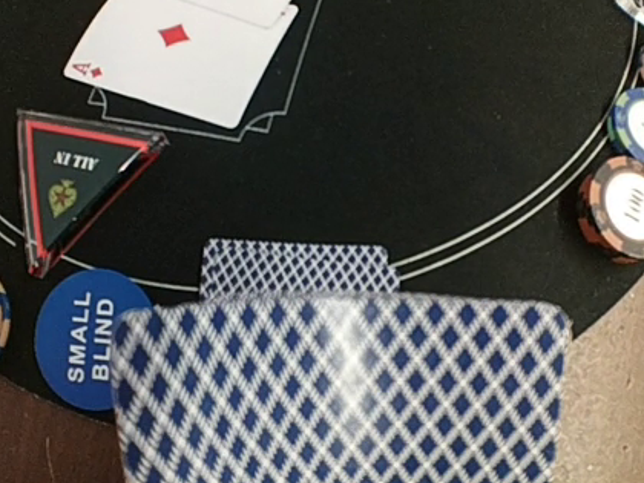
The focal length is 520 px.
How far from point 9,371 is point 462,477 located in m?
0.171

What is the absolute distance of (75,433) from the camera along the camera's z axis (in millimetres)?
162

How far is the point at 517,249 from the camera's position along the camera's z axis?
6.83 inches

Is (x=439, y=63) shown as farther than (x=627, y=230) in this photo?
Yes

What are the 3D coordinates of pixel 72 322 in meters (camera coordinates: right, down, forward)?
(-0.087, 0.028, 0.165)

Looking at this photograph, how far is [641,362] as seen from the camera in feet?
0.539

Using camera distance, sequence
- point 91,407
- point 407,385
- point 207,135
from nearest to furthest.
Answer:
1. point 407,385
2. point 91,407
3. point 207,135

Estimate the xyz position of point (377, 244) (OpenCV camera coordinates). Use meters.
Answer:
(0.019, 0.001, 0.175)

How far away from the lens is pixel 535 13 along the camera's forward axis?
0.200 m

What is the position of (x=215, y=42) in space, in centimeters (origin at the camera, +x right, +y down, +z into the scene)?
(-4.4, -7.9, 19.5)

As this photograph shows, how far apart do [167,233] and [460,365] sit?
0.452 ft

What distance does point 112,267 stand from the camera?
0.570 ft

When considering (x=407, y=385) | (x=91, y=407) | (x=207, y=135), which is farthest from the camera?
(x=207, y=135)

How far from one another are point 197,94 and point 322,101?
49mm

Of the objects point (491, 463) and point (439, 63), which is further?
point (439, 63)

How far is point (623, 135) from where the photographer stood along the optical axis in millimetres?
177

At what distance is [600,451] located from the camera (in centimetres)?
15.6

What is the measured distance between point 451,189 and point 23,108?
17.8cm

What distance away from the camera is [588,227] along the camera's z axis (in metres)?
0.169

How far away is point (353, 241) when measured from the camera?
0.175 m

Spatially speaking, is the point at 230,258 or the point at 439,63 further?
the point at 439,63

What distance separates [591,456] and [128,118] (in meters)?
0.214

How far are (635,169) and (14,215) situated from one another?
23.9 centimetres
